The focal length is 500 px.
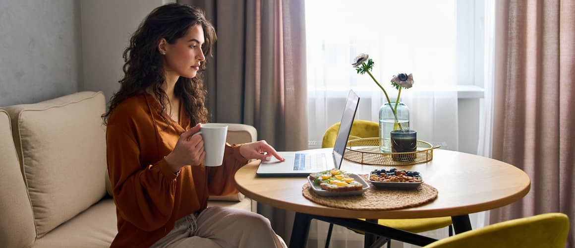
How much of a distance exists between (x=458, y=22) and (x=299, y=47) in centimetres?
94

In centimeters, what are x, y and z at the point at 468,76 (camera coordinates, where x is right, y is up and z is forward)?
(106, 28, 295)

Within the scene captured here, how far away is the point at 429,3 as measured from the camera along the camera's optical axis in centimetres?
272

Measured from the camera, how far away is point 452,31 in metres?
2.71

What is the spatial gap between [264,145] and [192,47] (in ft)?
1.35

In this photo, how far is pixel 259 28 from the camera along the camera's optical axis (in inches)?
110

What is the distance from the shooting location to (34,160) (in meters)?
1.85

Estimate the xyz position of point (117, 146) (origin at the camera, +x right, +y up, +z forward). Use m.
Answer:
(-0.48, -0.06, 1.42)

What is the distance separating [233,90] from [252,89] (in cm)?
11

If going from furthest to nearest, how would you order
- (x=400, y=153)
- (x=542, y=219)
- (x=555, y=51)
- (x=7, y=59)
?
(x=555, y=51) → (x=7, y=59) → (x=400, y=153) → (x=542, y=219)

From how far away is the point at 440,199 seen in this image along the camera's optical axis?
130cm

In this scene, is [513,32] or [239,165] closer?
[239,165]

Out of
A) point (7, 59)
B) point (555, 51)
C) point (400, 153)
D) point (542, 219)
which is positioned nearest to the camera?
point (542, 219)

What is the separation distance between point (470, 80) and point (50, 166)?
2269mm

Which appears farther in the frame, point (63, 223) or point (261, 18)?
point (261, 18)

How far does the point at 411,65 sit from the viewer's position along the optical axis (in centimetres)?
276

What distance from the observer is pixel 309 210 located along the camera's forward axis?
4.13 ft

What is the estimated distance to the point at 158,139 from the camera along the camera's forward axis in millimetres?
1511

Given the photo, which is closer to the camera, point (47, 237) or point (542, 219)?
point (542, 219)

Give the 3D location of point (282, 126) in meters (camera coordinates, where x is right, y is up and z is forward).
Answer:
(-0.03, -0.02, 2.83)

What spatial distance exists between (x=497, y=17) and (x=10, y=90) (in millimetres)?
2346

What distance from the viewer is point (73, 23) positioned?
263 centimetres

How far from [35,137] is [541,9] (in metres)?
2.43
